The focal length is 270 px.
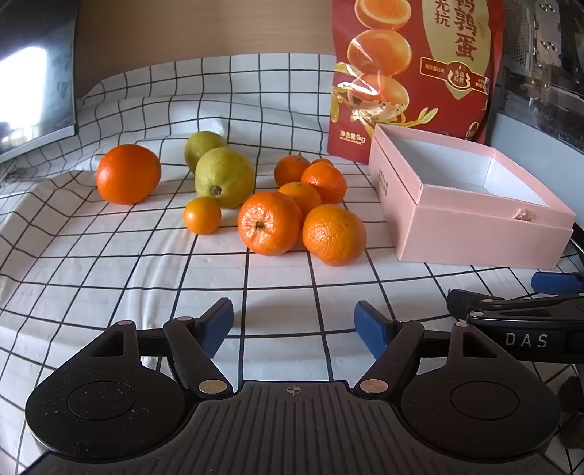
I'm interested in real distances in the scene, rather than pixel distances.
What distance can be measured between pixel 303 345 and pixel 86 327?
15.0cm

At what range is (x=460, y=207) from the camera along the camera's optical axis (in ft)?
0.55

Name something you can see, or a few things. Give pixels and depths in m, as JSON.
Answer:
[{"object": "checked cloth", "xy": [109, 277], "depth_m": 0.184}, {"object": "large orange", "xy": [129, 173], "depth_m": 0.246}, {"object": "open pink box", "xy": [474, 219], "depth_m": 0.171}, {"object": "red bag", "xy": [412, 69], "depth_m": 0.283}]

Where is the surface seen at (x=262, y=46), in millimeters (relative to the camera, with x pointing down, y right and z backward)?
(-307, -48, -351)

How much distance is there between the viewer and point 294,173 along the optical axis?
0.28 metres

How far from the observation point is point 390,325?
0.337 feet

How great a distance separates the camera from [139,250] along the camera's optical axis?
0.21 metres

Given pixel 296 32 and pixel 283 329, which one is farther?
pixel 296 32

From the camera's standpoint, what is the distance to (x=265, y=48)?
1.157 ft

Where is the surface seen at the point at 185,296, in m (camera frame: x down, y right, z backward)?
(0.038, -0.073, -0.175)

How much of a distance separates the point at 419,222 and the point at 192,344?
6.62 inches

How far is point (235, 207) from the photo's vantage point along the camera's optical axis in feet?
0.88

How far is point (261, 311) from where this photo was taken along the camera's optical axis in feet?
0.55

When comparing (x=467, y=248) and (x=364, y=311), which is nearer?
(x=364, y=311)

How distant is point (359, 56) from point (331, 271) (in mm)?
296

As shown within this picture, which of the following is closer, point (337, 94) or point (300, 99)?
point (337, 94)

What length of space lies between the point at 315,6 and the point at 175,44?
0.769 ft

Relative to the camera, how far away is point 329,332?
15.5cm
